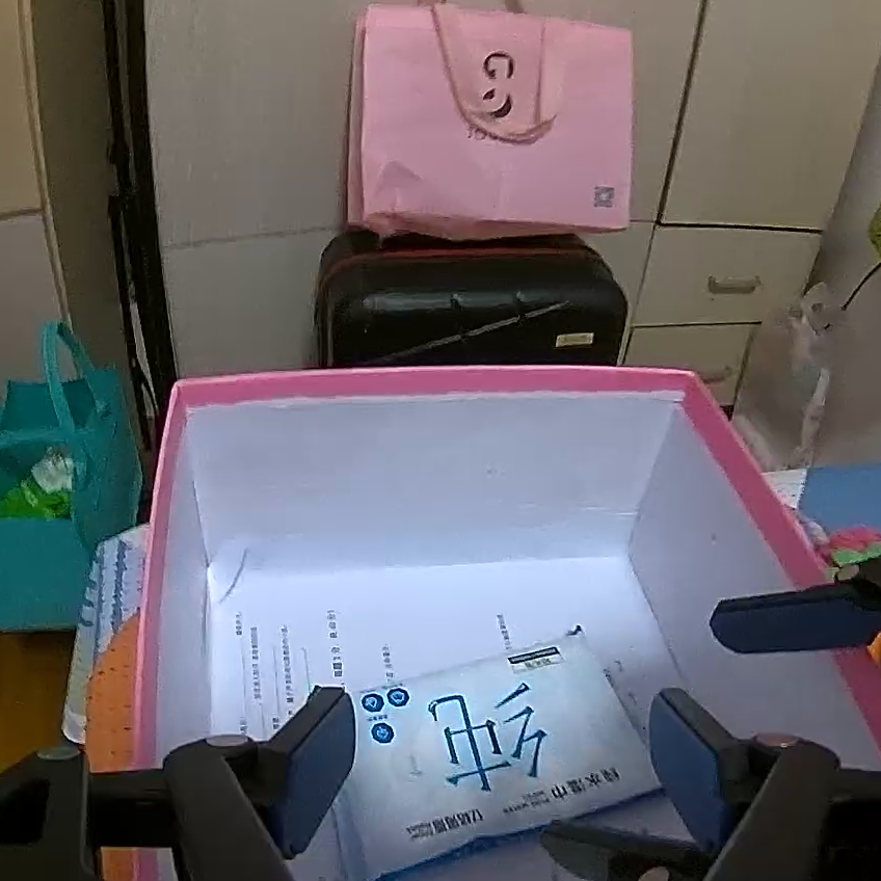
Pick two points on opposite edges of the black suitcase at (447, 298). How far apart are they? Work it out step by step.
True span ≈ 35.8 cm
Edges: (316, 298), (624, 298)
Apparent span = 624 − 316 = 308 px
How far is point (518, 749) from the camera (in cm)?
27.8
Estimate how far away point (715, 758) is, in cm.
10.8
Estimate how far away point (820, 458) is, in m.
1.306
